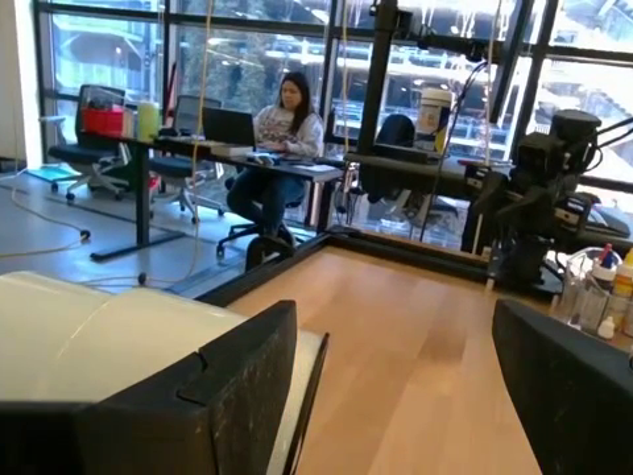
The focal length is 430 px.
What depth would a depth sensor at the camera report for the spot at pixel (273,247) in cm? 70.6 cm
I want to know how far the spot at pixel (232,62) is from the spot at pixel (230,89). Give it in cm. 22.6 cm
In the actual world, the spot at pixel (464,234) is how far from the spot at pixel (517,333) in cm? 103.4 cm
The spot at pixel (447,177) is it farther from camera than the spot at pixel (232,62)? no
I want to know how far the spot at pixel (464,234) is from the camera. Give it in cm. 106.4 cm
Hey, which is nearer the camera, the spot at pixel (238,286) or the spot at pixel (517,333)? the spot at pixel (517,333)
